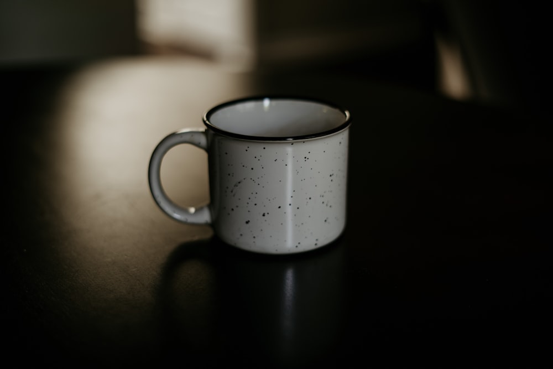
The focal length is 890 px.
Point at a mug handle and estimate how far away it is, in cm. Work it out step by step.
Location: (157, 182)
Edges: (175, 132), (179, 221)
Span in the image = sqrt((179 - 175)**2 + (221 - 132)**2) = 89 px
Real span ~ 5.5 cm
Distance = focal length * real span / span in the image = 890 * 5.5 / 89 = 55.0 cm
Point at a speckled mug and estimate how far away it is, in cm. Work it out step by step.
Location: (268, 173)
Edges: (149, 176), (346, 171)
Span in the image = sqrt((346 - 149)**2 + (176 - 171)**2) = 197 px
Real span ~ 11.8 cm
Distance = focal length * real span / span in the image = 890 * 11.8 / 197 = 53.3 cm
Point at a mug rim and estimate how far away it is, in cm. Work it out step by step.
Location: (276, 138)
Edges: (202, 119), (350, 119)
Span in the image = 350 - 202 = 148 px
Real span ~ 8.9 cm
Distance = focal length * real span / span in the image = 890 * 8.9 / 148 = 53.5 cm
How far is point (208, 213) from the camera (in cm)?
56.0
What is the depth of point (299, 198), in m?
0.529
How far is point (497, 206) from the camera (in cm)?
61.8
